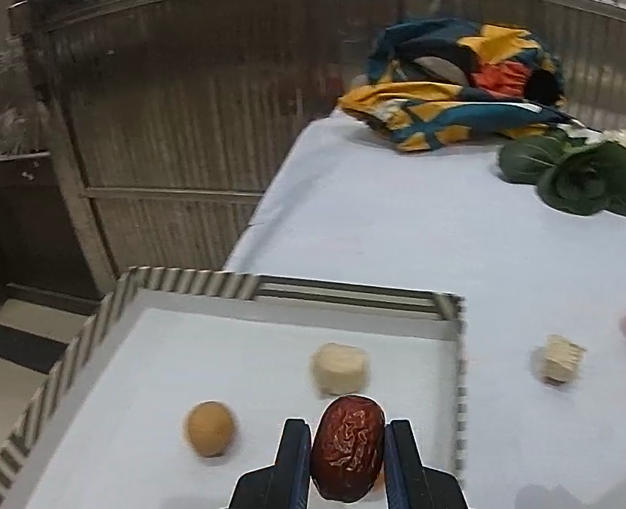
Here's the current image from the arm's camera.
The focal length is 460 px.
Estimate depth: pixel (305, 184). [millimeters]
Its depth is about 491 mm.

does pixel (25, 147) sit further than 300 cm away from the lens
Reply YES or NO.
NO.

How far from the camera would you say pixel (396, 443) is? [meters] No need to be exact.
The depth is 0.10 m.

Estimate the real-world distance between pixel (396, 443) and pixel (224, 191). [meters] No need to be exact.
About 0.89 m, straight-line.

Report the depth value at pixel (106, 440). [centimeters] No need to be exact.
Depth: 23 cm.

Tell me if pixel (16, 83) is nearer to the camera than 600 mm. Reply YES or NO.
NO.

